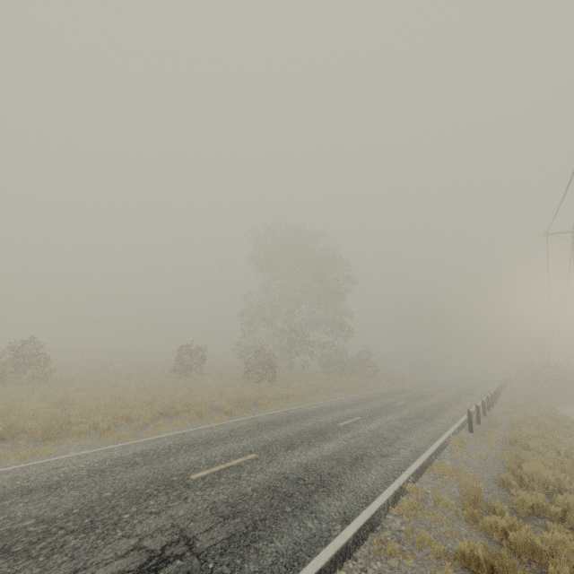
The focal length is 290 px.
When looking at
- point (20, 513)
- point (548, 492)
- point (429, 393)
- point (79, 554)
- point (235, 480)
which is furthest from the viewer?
point (429, 393)

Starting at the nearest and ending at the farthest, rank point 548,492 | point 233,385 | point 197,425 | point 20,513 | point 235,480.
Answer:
1. point 20,513
2. point 235,480
3. point 548,492
4. point 197,425
5. point 233,385

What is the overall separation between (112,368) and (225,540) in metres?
25.9

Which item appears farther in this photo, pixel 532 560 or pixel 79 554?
pixel 532 560

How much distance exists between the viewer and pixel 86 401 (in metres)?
13.8

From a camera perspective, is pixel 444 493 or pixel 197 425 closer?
pixel 444 493

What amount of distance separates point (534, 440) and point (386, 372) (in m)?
30.7

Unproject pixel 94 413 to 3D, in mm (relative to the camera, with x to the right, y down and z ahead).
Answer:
(-7876, 5159, 11750)

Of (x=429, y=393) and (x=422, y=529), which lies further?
(x=429, y=393)

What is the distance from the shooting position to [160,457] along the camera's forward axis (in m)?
8.07

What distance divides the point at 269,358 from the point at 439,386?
1897 centimetres

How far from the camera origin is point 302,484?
712 cm

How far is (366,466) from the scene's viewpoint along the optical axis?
28.0 ft

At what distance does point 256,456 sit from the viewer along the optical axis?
852cm

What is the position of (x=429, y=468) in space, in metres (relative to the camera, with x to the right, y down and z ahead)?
(4.44, 5.67, 8.96)

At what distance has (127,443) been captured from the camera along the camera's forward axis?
9.23 metres

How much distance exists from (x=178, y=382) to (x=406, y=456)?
15830 millimetres

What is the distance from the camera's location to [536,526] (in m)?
6.49

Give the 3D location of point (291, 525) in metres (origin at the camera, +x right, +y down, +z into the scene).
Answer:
(0.08, 4.61, 5.55)

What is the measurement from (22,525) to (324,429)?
9377 mm

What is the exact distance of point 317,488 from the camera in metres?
7.02

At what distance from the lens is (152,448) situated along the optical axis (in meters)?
8.76
